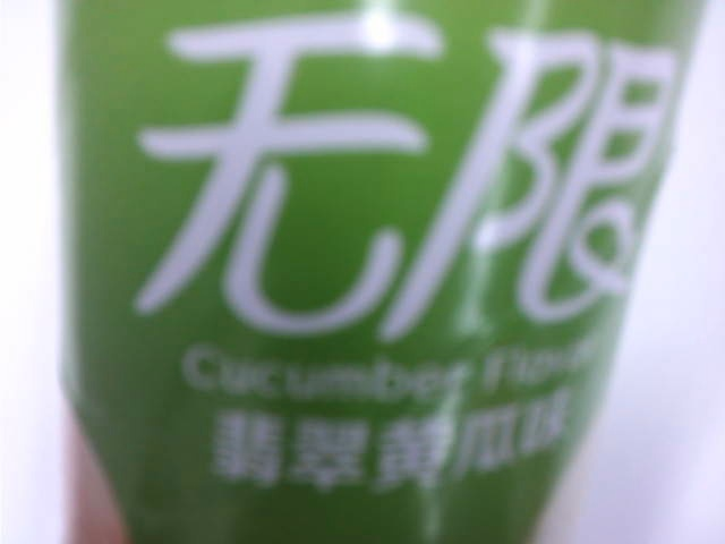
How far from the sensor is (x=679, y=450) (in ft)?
0.328

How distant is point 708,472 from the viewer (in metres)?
0.100
